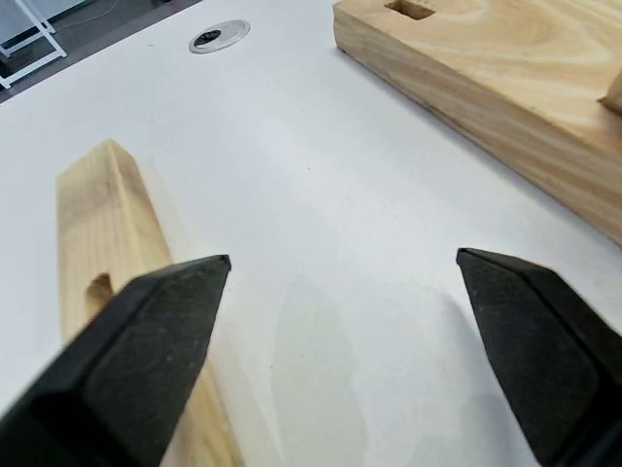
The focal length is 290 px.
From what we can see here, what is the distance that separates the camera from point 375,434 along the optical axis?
0.097 meters

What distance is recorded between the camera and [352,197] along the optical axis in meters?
0.151

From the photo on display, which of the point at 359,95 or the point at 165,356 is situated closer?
the point at 165,356

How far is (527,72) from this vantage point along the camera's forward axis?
5.14 inches

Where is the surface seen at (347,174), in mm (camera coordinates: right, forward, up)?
(15, 160, 41)

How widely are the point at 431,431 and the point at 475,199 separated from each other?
0.099 metres

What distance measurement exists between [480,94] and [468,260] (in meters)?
0.092

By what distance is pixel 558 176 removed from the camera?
12.2 centimetres

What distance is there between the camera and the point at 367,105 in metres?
0.188

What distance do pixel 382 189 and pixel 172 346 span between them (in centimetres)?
11.9

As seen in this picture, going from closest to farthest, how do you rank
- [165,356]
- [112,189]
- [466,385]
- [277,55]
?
[165,356] < [466,385] < [112,189] < [277,55]

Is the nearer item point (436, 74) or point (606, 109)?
point (606, 109)

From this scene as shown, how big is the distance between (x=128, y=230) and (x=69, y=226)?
41 millimetres

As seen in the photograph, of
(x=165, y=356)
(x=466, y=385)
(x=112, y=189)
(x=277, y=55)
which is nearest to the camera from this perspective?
(x=165, y=356)

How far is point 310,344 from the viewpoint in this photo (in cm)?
11.6

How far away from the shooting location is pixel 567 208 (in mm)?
126

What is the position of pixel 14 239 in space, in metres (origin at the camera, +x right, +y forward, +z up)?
(-0.187, 0.178, 0.007)

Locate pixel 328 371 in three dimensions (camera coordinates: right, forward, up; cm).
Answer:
(0.3, 11.0, -4.5)

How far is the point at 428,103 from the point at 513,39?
47 millimetres

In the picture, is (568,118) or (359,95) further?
(359,95)

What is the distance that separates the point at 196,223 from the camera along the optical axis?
0.160 metres

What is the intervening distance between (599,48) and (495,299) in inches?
5.79

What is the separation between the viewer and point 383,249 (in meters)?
0.132
